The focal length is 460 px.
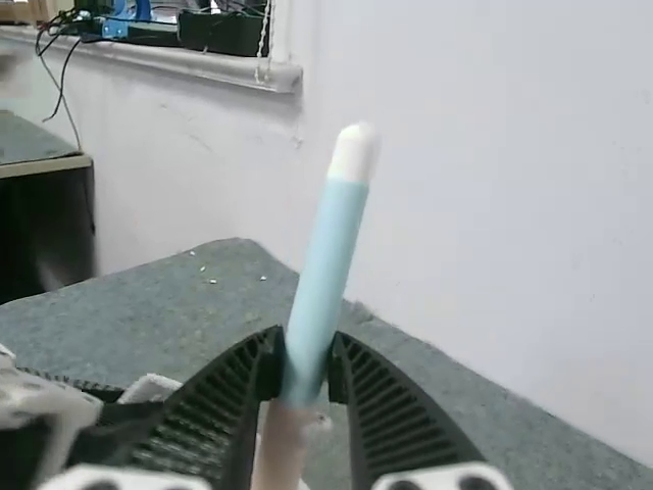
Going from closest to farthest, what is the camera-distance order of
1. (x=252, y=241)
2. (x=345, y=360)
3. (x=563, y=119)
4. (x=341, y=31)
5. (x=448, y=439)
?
(x=448, y=439) < (x=345, y=360) < (x=563, y=119) < (x=341, y=31) < (x=252, y=241)

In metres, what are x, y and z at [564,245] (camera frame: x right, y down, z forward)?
(0.203, 0.000, 0.409)

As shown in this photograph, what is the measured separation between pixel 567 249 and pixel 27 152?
1.11 m

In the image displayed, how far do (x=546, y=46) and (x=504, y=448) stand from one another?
1.105 feet

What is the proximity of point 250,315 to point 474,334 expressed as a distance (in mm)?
251

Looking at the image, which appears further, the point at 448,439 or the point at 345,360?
the point at 345,360

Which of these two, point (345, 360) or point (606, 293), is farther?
point (606, 293)

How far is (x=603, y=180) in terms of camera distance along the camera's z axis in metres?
0.37

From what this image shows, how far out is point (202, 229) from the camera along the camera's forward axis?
0.82 metres

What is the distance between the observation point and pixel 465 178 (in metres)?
0.45

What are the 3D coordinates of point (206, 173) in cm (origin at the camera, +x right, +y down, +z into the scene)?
(-21.4, -12.0, 76.2)

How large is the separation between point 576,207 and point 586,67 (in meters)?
0.11

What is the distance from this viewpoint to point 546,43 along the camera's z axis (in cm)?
36.8

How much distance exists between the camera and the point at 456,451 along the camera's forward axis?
0.271 feet

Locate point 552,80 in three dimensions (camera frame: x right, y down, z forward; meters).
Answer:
(0.176, -0.134, 0.374)

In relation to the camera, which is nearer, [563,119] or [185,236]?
[563,119]

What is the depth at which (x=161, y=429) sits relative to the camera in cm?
8.5

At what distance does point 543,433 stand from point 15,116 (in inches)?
57.49

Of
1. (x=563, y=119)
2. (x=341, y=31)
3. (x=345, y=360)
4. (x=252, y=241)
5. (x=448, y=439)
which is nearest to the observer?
(x=448, y=439)

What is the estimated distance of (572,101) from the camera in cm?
36.9

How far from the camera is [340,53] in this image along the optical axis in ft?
1.66

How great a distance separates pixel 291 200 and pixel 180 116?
10.88 inches

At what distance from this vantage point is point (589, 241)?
1.297 ft
